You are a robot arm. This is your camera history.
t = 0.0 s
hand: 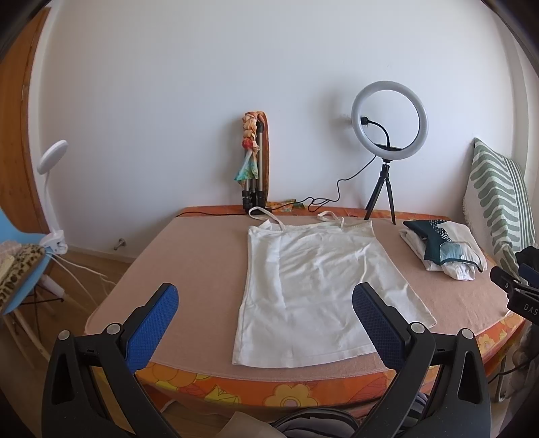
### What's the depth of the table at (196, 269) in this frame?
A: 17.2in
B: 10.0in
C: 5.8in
A: 17.2in

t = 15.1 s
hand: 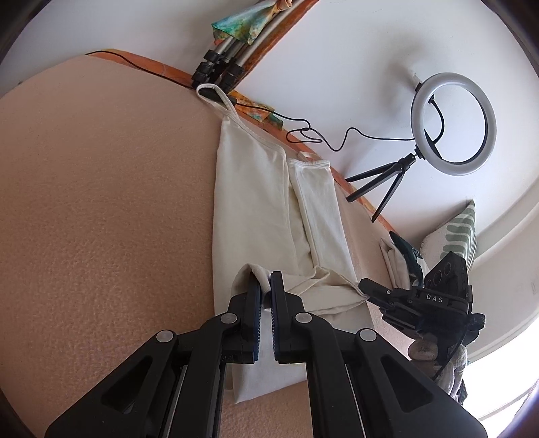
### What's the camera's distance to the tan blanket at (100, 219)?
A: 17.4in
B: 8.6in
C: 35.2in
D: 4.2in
D: 4.2in

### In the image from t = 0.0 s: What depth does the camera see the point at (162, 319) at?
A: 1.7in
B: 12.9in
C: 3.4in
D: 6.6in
C: 3.4in

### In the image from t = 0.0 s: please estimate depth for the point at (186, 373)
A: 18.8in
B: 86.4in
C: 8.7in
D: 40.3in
C: 8.7in

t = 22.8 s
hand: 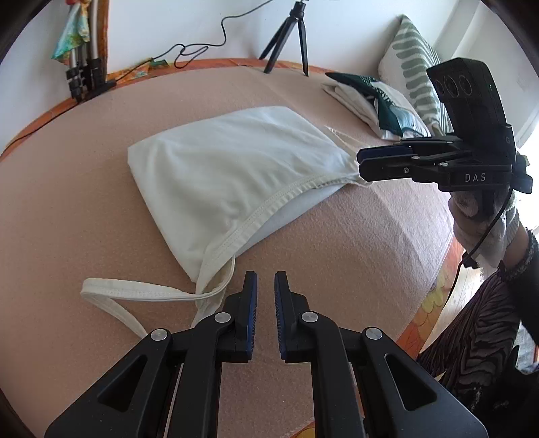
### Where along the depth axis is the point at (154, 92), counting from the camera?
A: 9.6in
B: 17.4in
A: 9.6in

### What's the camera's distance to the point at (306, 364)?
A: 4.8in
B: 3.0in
A: 4.8in

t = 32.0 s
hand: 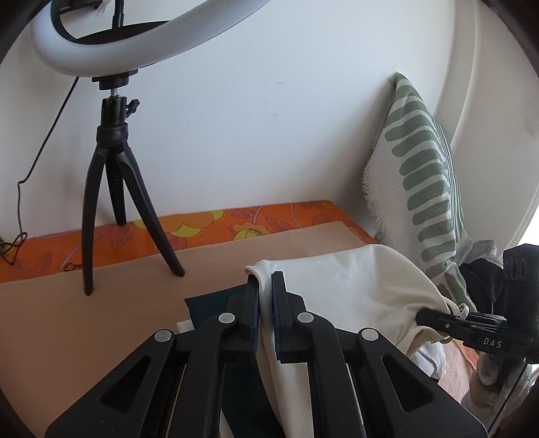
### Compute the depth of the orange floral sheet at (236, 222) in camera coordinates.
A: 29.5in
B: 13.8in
B: 13.8in

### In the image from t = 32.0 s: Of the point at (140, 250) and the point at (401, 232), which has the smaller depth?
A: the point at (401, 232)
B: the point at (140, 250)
B: the point at (140, 250)

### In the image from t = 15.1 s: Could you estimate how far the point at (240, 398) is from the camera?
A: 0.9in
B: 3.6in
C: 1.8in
B: 3.6in

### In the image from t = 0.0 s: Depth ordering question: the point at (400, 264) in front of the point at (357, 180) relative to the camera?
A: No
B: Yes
B: Yes

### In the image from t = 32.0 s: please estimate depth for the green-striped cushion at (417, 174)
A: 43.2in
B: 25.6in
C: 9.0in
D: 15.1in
D: 15.1in

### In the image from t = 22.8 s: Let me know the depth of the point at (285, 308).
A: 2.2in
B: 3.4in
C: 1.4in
B: 3.4in

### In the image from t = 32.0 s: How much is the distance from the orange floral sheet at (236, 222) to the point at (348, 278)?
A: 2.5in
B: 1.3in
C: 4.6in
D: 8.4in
D: 8.4in

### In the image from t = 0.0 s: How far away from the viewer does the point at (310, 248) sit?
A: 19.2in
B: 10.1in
A: 19.2in

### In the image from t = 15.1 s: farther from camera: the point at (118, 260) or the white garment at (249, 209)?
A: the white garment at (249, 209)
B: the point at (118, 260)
A: the white garment at (249, 209)

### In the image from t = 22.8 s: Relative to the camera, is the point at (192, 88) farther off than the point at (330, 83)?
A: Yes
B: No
B: No

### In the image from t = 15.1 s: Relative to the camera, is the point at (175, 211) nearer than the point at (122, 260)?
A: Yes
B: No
B: No

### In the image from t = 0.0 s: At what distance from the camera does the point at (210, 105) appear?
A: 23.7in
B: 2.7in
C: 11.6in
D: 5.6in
A: 23.7in

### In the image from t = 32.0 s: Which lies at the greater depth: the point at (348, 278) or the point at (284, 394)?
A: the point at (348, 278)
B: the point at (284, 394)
A: the point at (348, 278)

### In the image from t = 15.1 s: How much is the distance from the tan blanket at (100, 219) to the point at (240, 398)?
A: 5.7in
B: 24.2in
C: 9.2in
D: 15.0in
A: 5.7in

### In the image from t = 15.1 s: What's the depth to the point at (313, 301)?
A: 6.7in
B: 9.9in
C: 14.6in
A: 6.7in

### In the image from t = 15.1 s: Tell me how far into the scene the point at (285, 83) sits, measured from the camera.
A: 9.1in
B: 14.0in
B: 14.0in

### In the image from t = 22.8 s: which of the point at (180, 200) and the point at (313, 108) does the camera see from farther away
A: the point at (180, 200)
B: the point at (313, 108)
B: the point at (313, 108)

